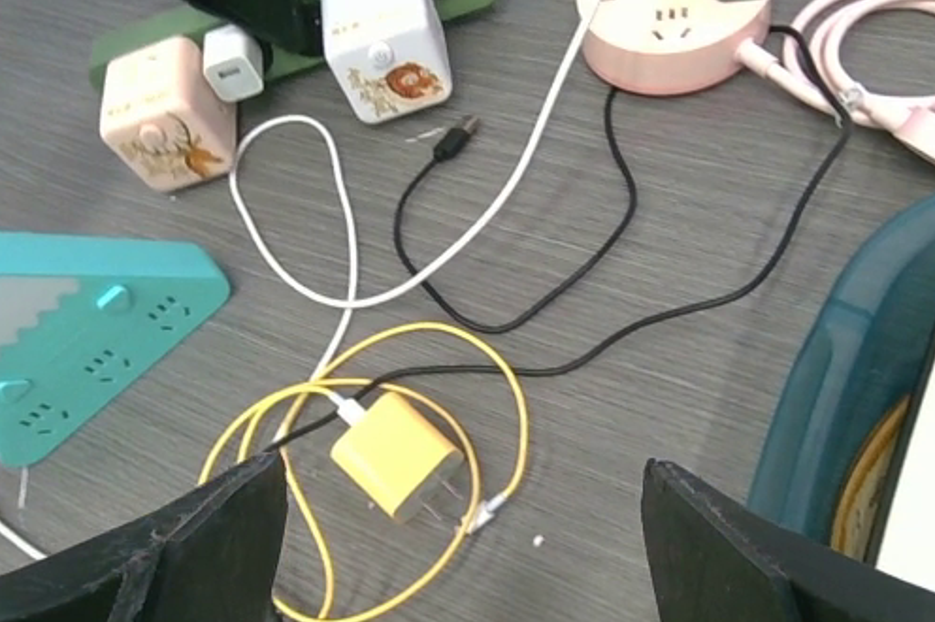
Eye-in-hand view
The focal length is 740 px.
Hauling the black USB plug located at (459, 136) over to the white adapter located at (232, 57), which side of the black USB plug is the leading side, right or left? left
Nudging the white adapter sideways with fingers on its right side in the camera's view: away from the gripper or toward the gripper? away from the gripper
